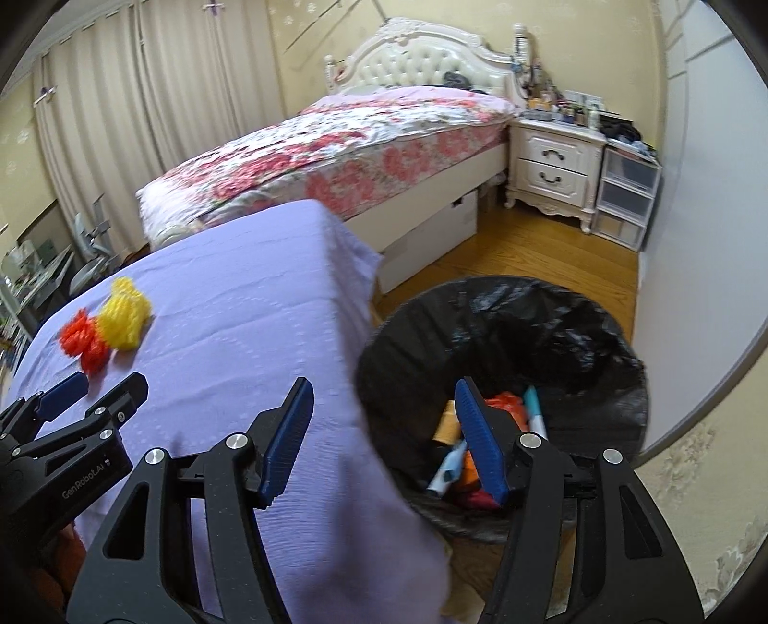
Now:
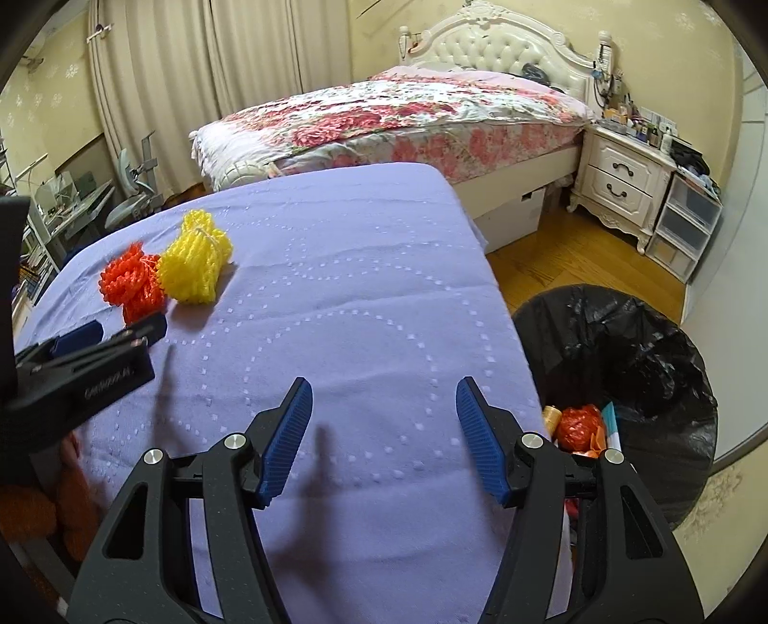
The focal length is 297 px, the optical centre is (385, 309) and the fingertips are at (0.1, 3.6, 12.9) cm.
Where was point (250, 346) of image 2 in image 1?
[158, 374]
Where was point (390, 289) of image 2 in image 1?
[245, 317]
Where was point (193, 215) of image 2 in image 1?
[119, 281]
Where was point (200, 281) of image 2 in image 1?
[126, 332]
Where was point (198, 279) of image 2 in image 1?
[124, 331]
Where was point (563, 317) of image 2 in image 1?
[446, 313]
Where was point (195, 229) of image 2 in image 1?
[119, 292]
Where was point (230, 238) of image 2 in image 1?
[148, 295]
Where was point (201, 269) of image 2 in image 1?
[126, 323]
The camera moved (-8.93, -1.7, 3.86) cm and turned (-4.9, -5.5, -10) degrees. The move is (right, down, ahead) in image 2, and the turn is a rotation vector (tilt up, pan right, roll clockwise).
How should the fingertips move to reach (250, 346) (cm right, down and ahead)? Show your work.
In image 1: (158, 374)
Lens distortion: too large to triangulate
Depth ≈ 16.1 cm
Right of the camera ≈ -7.9 cm
Down from the camera ≈ 2.2 cm
From the fingertips = (right, down, depth) − fingertips = (-7.9, 2.2, 16.1) − (0.1, 3.6, 12.9) = (-8.0, -1.4, 3.2) cm
Is that point where the fingertips would close? no
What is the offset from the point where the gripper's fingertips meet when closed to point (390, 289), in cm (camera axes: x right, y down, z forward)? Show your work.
In image 1: (245, 317)
Lens distortion: too large to triangulate
Depth ≈ 18.1 cm
Right of the camera = (x − centre x) × depth / focal length = (390 − 385) × 18.1 / 297 = 0.3 cm
Down from the camera = (y − centre y) × depth / focal length = (289 − 309) × 18.1 / 297 = -1.2 cm
From the fingertips = (right, down, depth) − fingertips = (0.3, -1.2, 18.1) − (0.1, 3.6, 12.9) = (0.2, -4.8, 5.2) cm
Is that point where the fingertips would close? no
